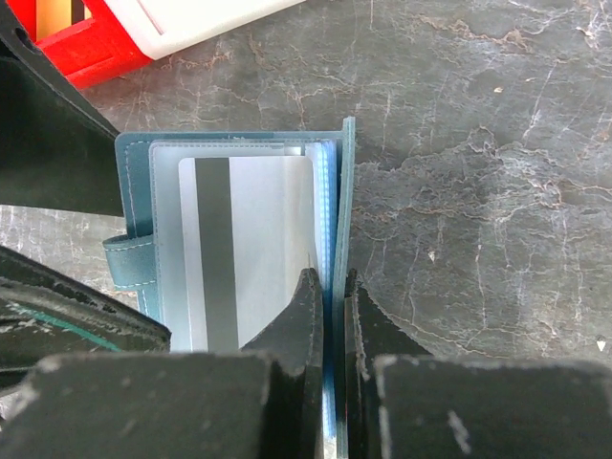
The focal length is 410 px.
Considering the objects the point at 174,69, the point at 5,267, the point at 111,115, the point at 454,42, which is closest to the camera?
the point at 5,267

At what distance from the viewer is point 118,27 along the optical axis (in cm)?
20.8

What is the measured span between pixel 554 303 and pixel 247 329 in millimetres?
122

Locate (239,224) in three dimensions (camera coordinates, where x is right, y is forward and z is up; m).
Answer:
(-0.024, 0.157, 0.002)

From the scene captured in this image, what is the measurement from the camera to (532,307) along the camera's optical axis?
15.8 centimetres

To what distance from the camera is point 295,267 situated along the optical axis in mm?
153

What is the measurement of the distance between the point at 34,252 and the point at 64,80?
0.187 meters

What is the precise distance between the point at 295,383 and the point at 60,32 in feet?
0.827

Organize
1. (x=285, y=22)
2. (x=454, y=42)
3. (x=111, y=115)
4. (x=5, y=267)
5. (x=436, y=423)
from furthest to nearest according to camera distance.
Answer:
(x=111, y=115), (x=285, y=22), (x=454, y=42), (x=5, y=267), (x=436, y=423)

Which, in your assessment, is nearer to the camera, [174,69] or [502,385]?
[502,385]

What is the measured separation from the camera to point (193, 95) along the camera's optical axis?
0.792ft

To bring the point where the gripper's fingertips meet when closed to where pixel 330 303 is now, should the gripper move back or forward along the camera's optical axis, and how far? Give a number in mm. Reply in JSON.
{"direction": "back", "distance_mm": 37}

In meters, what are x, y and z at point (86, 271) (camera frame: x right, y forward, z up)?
(-0.139, 0.276, -0.027)

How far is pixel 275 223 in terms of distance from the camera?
152mm

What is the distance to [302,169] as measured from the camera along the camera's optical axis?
145 millimetres

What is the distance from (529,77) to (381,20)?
0.240 ft

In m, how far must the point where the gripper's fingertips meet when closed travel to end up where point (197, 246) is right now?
0.055

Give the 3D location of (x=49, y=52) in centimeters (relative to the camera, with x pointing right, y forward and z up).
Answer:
(-13.7, 23.3, 9.5)

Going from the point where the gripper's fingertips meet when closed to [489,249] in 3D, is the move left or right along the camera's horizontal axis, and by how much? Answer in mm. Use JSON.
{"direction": "right", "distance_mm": 65}

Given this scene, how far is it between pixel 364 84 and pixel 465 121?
51 millimetres

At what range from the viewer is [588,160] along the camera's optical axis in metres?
0.151

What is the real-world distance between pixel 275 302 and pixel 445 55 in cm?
12.9

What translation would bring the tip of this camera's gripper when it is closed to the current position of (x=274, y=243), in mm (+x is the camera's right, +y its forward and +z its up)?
(-22, 5, 12)

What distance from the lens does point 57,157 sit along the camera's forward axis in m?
0.163

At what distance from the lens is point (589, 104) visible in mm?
152

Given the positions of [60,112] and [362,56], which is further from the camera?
[362,56]

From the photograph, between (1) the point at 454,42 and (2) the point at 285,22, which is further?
(2) the point at 285,22
